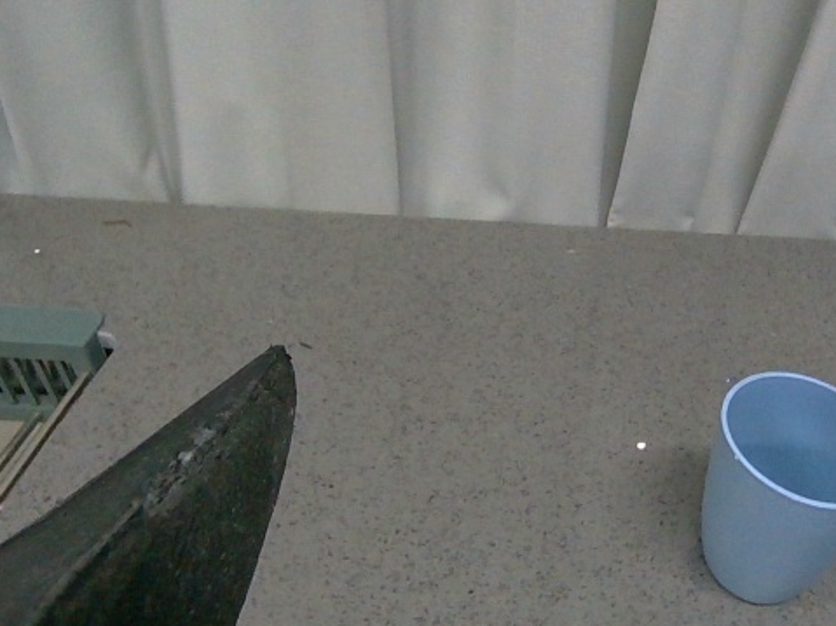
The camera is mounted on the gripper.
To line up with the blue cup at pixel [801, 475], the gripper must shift right.
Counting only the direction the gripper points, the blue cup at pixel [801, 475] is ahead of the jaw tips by 18.4 cm.
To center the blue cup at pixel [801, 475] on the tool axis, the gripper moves 14.6 cm to the right and 22.9 cm down.
